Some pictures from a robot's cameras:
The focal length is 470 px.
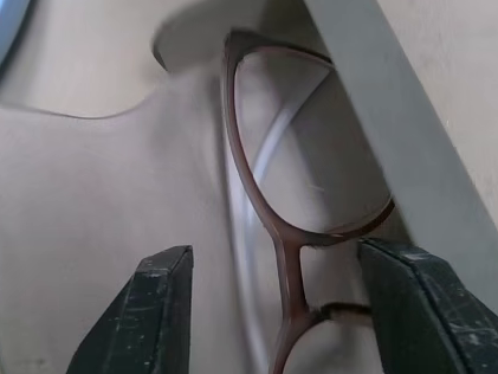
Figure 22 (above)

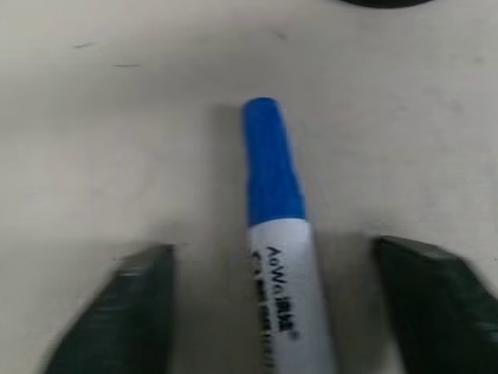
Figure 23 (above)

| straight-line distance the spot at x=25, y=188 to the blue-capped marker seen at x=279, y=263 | 0.067 m |
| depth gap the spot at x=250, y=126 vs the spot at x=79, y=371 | 0.052 m |
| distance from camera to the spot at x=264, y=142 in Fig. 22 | 0.139 m |
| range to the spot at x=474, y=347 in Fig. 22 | 0.066 m |
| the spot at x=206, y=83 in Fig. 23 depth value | 0.126 m |
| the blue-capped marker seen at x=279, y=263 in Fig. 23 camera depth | 0.098 m |
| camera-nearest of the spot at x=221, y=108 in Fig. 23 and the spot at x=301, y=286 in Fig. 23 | the spot at x=301, y=286 in Fig. 23 |
